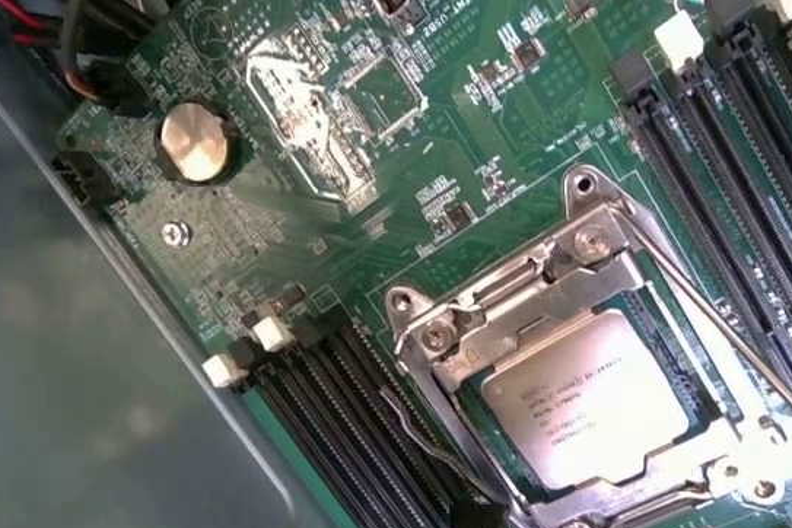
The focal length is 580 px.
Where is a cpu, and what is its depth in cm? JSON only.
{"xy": [587, 401], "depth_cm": 14.8}
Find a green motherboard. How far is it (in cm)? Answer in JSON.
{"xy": [407, 178], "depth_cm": 14.9}
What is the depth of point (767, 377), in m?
0.143
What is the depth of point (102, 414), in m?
0.140
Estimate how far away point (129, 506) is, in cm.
13.3
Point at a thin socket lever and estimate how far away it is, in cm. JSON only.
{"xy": [753, 359], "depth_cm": 14.2}
